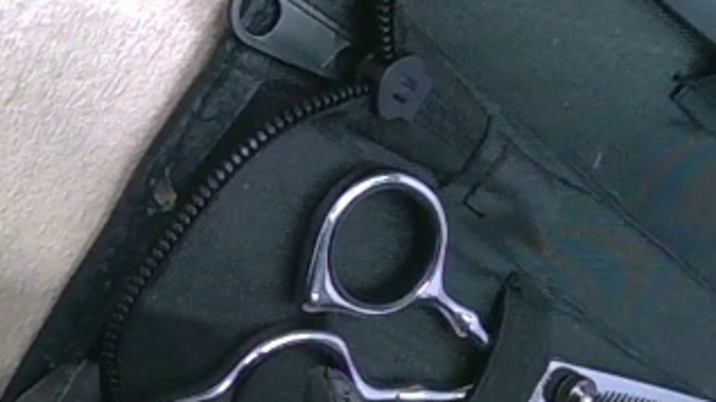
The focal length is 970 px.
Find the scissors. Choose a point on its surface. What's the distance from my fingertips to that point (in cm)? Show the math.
Where the fingertips would meet: at (199, 387), depth ≈ 14.8 cm
Scissors: at (326, 296), depth ≈ 16.7 cm
Forward = object depth − fingertip depth = 16.7 − 14.8 = 1.9 cm
Right of the fingertips ≈ 2.1 cm
Down from the fingertips ≈ -1.2 cm
Total distance = √(forward² + right² + down²) = √(1.9² + 2.1² + (-1.2)²) = 3.1 cm
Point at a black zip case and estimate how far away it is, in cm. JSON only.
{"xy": [658, 3], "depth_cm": 18.3}
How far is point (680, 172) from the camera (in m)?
0.203
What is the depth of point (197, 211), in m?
0.153
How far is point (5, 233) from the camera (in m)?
0.140
